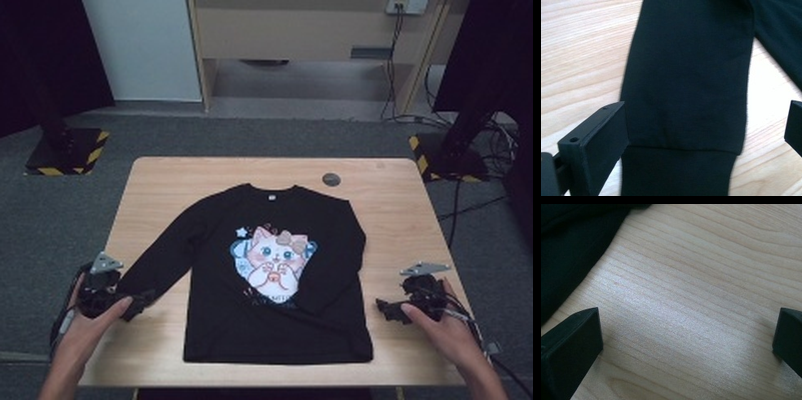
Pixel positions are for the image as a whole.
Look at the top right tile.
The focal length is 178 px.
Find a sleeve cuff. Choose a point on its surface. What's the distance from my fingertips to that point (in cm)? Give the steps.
Where the fingertips would meet: at (702, 109), depth: about 11.4 cm
Sleeve cuff: at (677, 171), depth: about 12.6 cm
Forward = object depth - fingertip depth = 12.6 - 11.4 = 1.2 cm
Right of the fingertips: about -1.6 cm
Down from the fingertips: about 4.5 cm
Distance = sqrt(forward^2 + right^2 + down^2) = sqrt(1.2^2 + (-1.6)^2 + 4.5^2) = 4.9 cm
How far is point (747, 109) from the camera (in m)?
0.150
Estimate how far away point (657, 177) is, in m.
0.124
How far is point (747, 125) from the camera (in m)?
0.144
